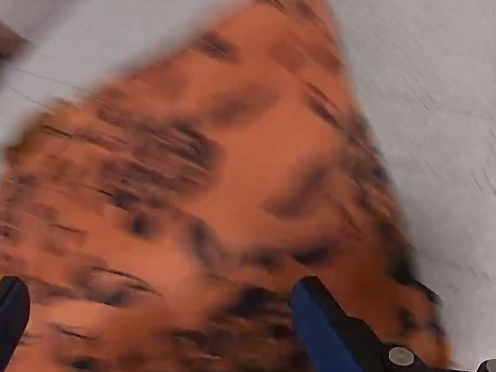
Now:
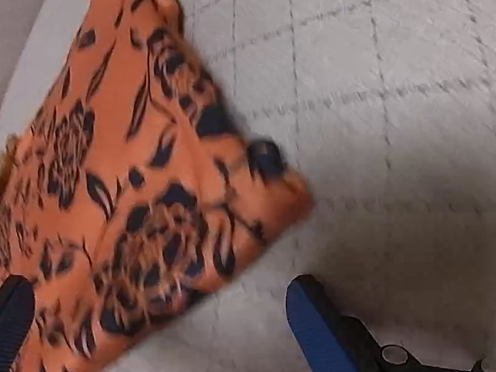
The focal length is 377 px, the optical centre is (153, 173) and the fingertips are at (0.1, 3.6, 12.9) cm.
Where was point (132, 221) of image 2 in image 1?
[248, 303]
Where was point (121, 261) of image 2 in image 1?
[220, 341]
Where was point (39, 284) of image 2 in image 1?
[69, 299]
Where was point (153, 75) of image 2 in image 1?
[337, 165]
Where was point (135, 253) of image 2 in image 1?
[245, 342]
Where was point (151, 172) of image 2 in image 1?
[297, 268]
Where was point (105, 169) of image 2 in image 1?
[222, 225]
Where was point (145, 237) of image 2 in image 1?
[269, 333]
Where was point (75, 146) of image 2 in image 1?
[175, 170]
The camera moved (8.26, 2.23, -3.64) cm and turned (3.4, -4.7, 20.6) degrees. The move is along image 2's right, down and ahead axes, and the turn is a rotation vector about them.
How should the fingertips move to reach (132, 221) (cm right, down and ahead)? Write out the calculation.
Match in image 1: (248, 303)
Lens distortion: noticeable, but triangulation still works here
Corrected for the turn = (248, 303) rotated by (-3.4, 4.7, -20.6) degrees = (330, 282)
Disparity in x = 330 - 132 = 198 px
Pixels from centre = 330 - 153 = 177 px
Depth = (focal length * move right - pixels from centre * move ahead) / disparity = (377 * 8.26 - 177 * (-3.64)) / 198 = (3114.02 - (-644.28)) / 198 = 3758.3 / 198 = 19.0 cm
Right of the camera = (x - centre x) * depth / focal length = (132 - 153) * 19.0 / 377 = -1.1 cm
Down from the camera = (y - centre y) * depth / focal length = (221 - 173) * 19.0 / 377 = 2.4 cm
Offset = (right, down, depth) - fingertips = (-1.1, 2.4, 19.0) - (0.1, 3.6, 12.9) = (-1.2, -1.2, 6.1) cm
Between the fingers? no
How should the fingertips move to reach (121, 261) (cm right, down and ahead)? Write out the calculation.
Match in image 1: (220, 341)
Lens distortion: noticeable, but triangulation still works here
Corrected for the turn = (220, 341) rotated by (-3.4, 4.7, -20.6) degrees = (316, 330)
Disparity in x = 316 - 121 = 195 px
Pixels from centre = 316 - 153 = 163 px
Depth = (focal length * move right - pixels from centre * move ahead) / disparity = (377 * 8.26 - 163 * (-3.64)) / 195 = (3114.02 - (-593.32)) / 195 = 3707.34 / 195 = 19.0 cm
Right of the camera = (x - centre x) * depth / focal length = (121 - 153) * 19.0 / 377 = -1.6 cm
Down from the camera = (y - centre y) * depth / focal length = (261 - 173) * 19.0 / 377 = 4.4 cm
Offset = (right, down, depth) - fingertips = (-1.6, 4.4, 19.0) - (0.1, 3.6, 12.9) = (-1.7, 0.8, 6.1) cm
Between the fingers? no
